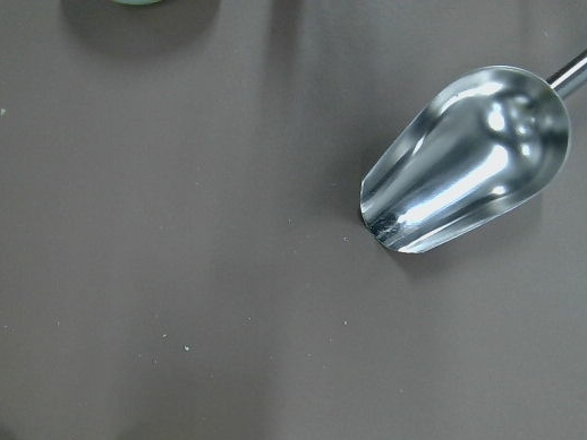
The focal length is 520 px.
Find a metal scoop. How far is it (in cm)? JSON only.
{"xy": [488, 141], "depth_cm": 36.9}
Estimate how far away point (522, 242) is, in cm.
38.2
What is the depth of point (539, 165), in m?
0.359
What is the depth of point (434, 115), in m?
0.369
